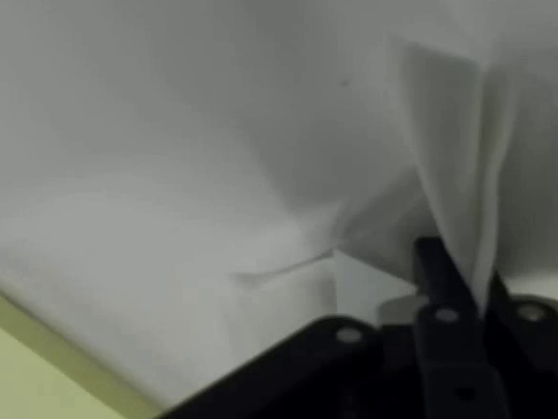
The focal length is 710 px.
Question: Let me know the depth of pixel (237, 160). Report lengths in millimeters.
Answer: ~174 millimetres

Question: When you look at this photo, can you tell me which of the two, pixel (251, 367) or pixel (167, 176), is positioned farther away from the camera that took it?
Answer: Pixel (167, 176)

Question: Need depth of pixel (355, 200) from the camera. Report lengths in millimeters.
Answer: ~172 millimetres

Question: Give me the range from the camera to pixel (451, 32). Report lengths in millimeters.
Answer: ~155 millimetres

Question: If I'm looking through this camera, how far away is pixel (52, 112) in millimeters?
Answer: ~179 millimetres

